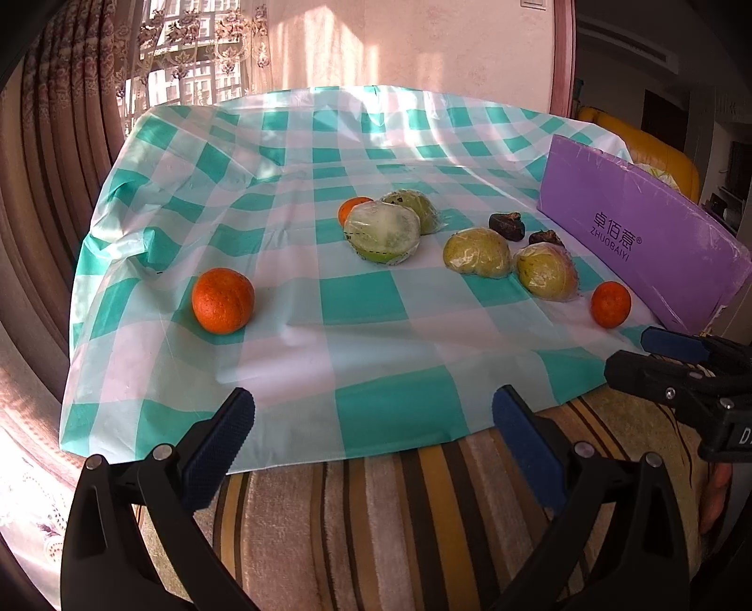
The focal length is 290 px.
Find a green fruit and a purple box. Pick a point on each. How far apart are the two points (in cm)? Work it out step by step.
Green fruit: pixel (408, 198), depth ≈ 26.9 cm
Purple box: pixel (586, 194), depth ≈ 25.9 cm
Offset in the image plane ≈ 22.2 cm
Depth offset = 26.9 − 25.9 = 1.0 cm
Distance = √(offset in the image plane² + depth offset²) = √(22.2² + 1.0²) = 22.2 cm
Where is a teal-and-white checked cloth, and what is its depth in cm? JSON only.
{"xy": [356, 357], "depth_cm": 15.7}
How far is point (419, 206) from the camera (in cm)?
26.8
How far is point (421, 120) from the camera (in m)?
0.58
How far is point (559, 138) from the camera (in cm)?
27.6
